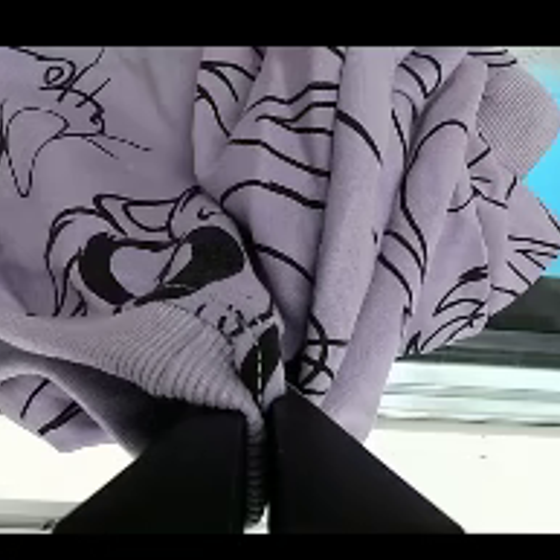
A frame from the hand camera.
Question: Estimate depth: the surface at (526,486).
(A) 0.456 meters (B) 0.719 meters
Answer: (A)

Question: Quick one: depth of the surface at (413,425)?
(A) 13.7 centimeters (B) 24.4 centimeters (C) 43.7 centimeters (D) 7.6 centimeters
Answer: (C)

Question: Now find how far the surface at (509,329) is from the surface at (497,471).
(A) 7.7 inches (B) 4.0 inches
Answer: (B)

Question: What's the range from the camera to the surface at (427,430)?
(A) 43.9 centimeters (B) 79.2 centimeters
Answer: (A)

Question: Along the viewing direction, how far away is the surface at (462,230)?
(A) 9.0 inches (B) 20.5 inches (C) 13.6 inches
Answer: (C)

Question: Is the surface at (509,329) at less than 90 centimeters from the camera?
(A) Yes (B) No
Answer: (A)

